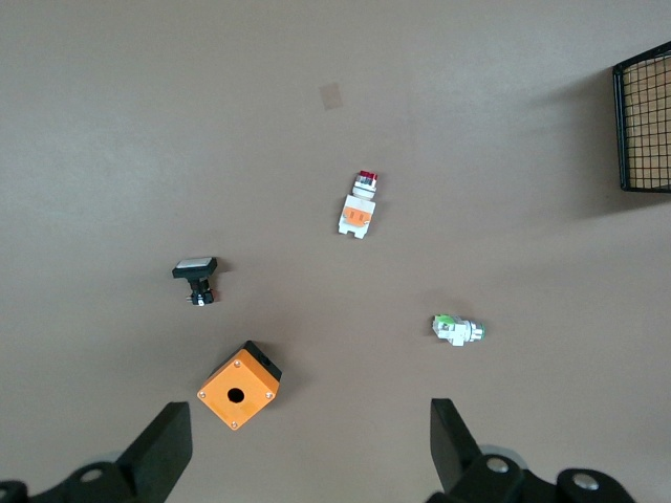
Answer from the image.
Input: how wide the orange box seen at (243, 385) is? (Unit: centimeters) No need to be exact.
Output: 10cm
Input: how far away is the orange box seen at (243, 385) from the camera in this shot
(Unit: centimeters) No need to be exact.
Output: 51cm
